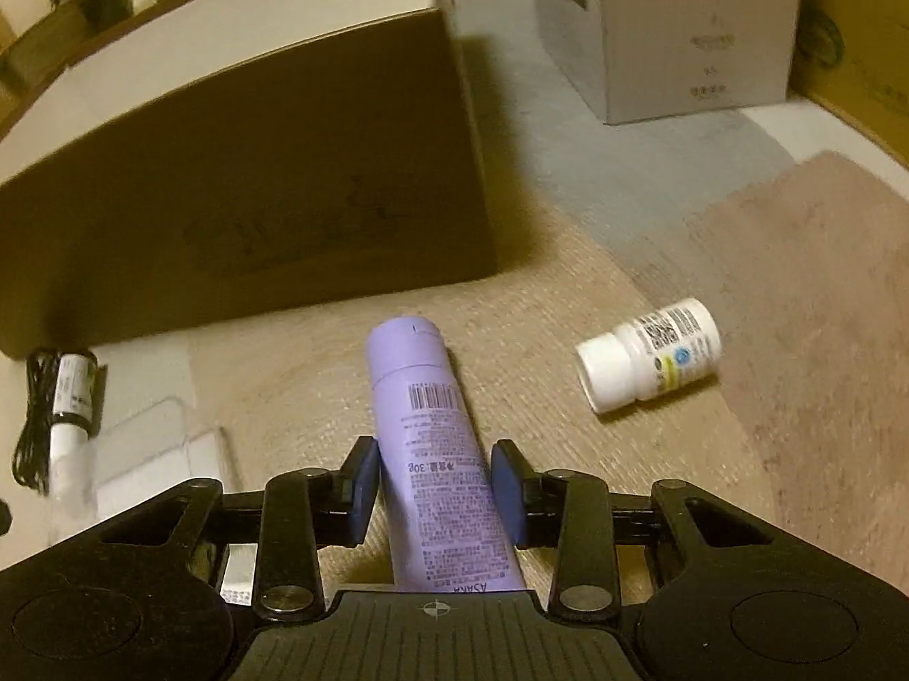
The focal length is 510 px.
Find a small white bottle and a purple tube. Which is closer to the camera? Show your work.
Small white bottle: at (654, 354), depth ≈ 15.1 cm
Purple tube: at (450, 545), depth ≈ 10.9 cm
Comparison: 10.9 < 15.1
Closer: purple tube
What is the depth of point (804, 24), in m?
0.213
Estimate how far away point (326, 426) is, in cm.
19.3
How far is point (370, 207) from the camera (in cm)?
18.2
